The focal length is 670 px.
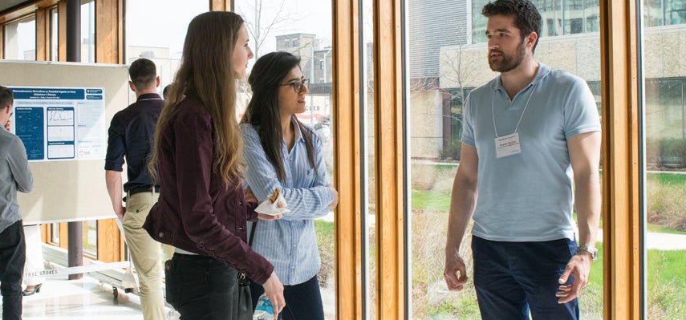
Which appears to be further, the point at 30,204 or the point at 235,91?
the point at 30,204

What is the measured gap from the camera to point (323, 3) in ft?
13.4

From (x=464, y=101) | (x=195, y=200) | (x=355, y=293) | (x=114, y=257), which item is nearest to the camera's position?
(x=195, y=200)

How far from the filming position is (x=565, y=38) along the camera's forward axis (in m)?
2.80

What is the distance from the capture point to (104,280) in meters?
5.98

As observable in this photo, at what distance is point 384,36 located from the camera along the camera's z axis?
11.6 feet

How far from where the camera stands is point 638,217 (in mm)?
2638

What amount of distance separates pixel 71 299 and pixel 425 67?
383 cm

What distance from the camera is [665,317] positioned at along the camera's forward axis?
2585 mm

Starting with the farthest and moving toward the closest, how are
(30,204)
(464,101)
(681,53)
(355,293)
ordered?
(30,204)
(355,293)
(464,101)
(681,53)

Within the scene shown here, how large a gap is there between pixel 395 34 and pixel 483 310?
174cm

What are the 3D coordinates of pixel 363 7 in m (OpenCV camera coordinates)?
(0.12, -0.86, 3.78)

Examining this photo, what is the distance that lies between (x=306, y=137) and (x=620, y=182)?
126cm

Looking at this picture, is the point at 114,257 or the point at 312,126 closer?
the point at 312,126

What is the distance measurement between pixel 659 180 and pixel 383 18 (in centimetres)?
161

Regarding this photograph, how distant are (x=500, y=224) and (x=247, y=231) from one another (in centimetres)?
81

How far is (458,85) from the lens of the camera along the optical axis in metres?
3.25

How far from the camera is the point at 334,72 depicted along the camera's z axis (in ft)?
12.5

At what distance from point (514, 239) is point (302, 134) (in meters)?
0.80

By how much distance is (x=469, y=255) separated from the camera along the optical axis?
3.21m

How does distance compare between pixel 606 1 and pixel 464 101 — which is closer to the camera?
pixel 606 1

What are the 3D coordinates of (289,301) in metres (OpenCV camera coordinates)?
(-0.18, 0.46, 2.20)

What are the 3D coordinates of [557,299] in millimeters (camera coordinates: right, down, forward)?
(652, 425, 2024)
